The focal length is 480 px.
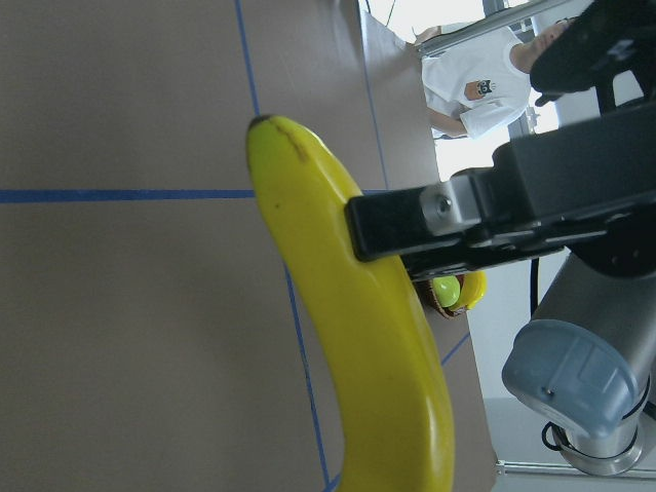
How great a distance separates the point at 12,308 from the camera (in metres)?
0.339

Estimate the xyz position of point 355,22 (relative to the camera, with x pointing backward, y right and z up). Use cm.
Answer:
(-97.5, 5.7, 45.7)

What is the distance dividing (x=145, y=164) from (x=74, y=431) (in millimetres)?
243

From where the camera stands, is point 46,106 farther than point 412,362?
Yes

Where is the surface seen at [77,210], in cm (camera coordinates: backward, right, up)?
(-39.4, -20.7, 3.0)

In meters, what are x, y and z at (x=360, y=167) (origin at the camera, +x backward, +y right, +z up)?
(-0.884, 0.061, 0.145)

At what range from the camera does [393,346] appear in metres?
0.177

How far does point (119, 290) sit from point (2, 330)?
9.8cm

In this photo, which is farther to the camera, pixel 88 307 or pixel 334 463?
pixel 334 463

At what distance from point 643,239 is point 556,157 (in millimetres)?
84

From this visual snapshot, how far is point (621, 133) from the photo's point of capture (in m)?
0.159

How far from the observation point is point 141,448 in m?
0.407

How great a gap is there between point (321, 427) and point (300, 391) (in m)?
0.069

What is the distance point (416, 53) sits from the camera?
1302 millimetres

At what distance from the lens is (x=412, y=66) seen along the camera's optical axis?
1.258 m

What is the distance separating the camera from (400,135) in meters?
1.098

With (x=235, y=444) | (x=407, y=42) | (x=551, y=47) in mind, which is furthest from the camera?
(x=407, y=42)

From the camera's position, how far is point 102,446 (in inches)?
14.86

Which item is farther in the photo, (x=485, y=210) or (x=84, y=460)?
(x=84, y=460)

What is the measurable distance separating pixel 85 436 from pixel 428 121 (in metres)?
1.146

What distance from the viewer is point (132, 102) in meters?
0.461

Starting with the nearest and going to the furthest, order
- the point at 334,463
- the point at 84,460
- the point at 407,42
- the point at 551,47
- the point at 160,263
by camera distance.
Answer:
the point at 551,47 < the point at 84,460 < the point at 160,263 < the point at 334,463 < the point at 407,42

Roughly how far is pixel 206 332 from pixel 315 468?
0.255 m
